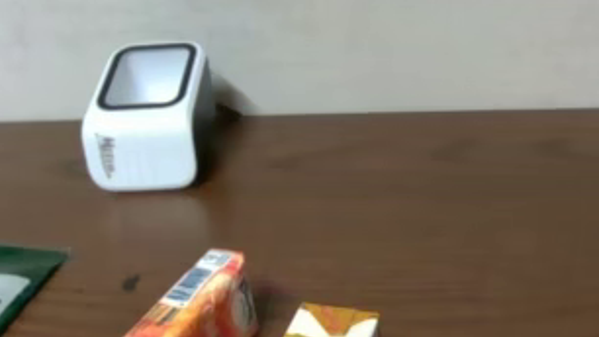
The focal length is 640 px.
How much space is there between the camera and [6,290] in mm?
409

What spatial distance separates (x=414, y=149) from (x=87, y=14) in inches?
13.10

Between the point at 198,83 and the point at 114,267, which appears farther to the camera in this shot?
the point at 198,83

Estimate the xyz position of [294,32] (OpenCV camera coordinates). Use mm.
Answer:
(-2, -123, 592)

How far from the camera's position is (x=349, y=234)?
1.431 feet

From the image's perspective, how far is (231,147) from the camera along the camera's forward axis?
1.899 feet

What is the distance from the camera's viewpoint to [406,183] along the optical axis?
488mm

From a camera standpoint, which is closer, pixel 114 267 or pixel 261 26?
pixel 114 267

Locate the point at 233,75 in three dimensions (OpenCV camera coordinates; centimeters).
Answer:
(-6.0, -8.8, 62.5)

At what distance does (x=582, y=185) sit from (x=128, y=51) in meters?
0.39

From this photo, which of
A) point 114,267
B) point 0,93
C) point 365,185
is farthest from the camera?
point 0,93

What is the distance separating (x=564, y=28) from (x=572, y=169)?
0.14 m

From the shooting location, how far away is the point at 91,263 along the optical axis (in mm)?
442

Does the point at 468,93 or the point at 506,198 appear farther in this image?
the point at 468,93

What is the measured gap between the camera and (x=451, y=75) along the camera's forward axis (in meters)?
0.58

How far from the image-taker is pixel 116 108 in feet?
1.68

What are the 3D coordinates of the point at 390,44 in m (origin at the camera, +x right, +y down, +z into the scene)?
(0.084, -0.112, 0.579)

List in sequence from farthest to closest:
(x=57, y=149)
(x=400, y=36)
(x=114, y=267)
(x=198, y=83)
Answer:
(x=57, y=149) → (x=400, y=36) → (x=198, y=83) → (x=114, y=267)

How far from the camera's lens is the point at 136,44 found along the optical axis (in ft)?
2.06

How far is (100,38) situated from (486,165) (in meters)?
0.38

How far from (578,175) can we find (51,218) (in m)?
0.40

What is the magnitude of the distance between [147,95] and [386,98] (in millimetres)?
219

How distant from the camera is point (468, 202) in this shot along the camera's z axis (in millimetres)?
451
